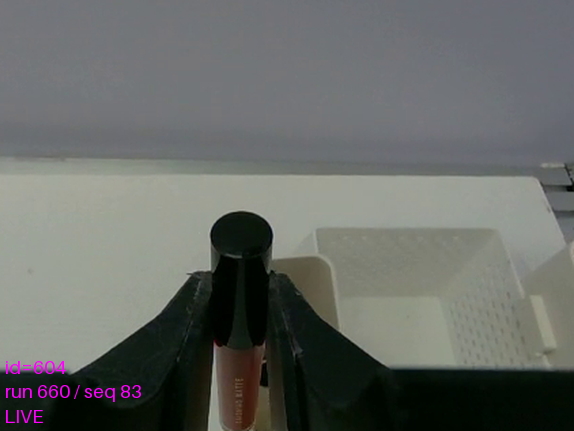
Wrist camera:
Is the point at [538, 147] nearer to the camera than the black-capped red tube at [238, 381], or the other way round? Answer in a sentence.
In the comparison between the black-capped red tube at [238, 381] and the point at [538, 147], the closer to the camera is the black-capped red tube at [238, 381].
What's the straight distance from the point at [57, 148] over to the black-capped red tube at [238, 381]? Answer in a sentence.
The real-world distance between the point at [57, 148] and the black-capped red tube at [238, 381] is approximately 37.3cm.
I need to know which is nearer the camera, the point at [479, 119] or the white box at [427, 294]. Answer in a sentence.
Checking the point at [479, 119] against the white box at [427, 294], the one with less depth is the white box at [427, 294].
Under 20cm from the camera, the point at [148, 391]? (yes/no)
Yes
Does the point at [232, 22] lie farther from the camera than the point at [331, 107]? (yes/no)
No
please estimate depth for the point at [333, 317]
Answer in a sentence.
The estimated depth of the point at [333, 317] from the camera is 25.7cm.
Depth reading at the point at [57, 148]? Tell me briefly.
Measured from the camera, the point at [57, 148] is 45.6cm away.
